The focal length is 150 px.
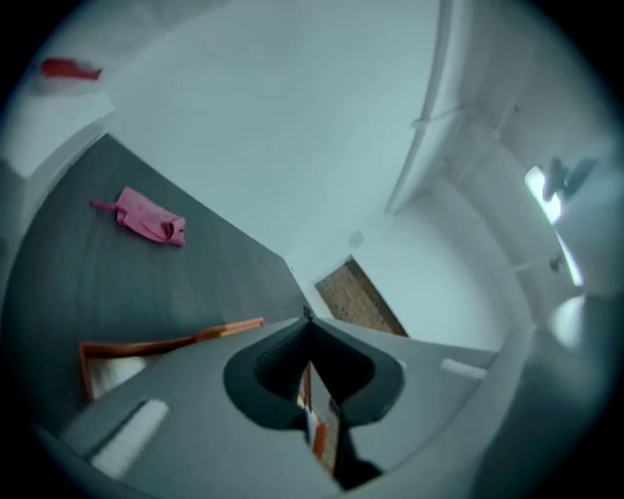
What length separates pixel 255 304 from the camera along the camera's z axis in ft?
1.335

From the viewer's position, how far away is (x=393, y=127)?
58.9 centimetres

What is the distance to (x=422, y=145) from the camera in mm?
780

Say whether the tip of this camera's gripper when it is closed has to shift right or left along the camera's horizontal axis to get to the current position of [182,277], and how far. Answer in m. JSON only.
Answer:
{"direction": "left", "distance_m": 0.240}

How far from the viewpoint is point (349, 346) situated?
6.7cm

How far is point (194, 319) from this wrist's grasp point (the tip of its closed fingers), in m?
0.224

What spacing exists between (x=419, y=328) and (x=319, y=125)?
6.606 ft

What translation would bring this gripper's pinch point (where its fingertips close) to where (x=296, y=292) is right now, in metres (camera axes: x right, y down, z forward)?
(-0.079, 0.230, 0.785)

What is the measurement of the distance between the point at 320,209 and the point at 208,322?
79.7cm

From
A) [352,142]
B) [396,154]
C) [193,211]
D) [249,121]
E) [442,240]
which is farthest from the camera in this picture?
[442,240]

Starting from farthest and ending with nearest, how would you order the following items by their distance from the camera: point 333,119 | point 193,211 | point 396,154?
point 396,154 → point 333,119 → point 193,211

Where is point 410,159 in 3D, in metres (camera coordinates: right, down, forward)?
(0.794, -0.684, 0.903)

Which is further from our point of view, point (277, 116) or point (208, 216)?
point (208, 216)

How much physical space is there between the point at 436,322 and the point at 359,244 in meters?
1.317

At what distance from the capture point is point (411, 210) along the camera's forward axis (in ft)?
5.564

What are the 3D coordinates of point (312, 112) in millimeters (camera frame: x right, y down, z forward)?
(14, -434, 374)

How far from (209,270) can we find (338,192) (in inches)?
30.40

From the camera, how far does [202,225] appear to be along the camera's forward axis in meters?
0.379

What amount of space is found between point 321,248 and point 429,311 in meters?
1.458

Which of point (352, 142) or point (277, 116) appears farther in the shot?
point (352, 142)

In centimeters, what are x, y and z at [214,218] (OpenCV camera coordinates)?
(-33.7, -10.4, 47.7)

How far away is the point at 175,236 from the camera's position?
23.7cm

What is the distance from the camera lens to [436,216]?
1.603m

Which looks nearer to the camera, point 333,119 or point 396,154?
point 333,119

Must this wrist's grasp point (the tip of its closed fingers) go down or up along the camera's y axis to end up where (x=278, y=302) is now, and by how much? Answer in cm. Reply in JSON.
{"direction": "down", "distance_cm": 16.7}

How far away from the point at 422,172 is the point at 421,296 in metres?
1.360

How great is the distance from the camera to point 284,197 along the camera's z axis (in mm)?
636
